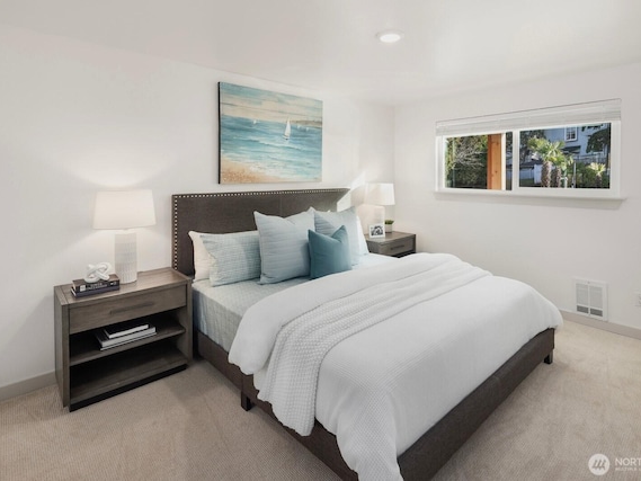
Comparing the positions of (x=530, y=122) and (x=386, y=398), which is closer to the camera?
(x=386, y=398)

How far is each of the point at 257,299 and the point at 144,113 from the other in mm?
1595

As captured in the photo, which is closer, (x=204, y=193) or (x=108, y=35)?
(x=108, y=35)

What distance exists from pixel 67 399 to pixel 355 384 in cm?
178

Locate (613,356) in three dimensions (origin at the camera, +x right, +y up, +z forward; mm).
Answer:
(2168, -859, 2905)

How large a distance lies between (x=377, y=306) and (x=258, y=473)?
3.23 ft

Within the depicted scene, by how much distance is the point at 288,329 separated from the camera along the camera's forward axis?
2.00 m

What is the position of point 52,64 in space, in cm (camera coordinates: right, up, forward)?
(-167, 109, 255)

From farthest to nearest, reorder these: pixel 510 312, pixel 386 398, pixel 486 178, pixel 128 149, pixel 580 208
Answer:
pixel 486 178 > pixel 580 208 > pixel 128 149 > pixel 510 312 > pixel 386 398

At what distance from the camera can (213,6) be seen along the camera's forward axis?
212 cm

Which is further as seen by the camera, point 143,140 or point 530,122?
point 530,122

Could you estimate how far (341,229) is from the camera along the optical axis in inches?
123

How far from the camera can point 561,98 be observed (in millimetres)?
3432

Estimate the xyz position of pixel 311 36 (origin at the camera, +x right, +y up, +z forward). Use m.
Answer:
(-0.05, 1.28, 2.53)

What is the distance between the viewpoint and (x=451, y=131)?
428 cm

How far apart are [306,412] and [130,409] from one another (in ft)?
4.17

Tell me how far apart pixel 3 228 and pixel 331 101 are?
2.95 metres

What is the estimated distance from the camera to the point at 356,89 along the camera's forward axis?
388cm

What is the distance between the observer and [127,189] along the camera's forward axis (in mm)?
2918

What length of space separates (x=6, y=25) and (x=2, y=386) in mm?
2152

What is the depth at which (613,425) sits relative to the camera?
2119mm

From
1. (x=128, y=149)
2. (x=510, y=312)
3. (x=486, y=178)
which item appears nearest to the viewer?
(x=510, y=312)

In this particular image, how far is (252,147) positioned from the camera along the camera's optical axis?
3.51 metres
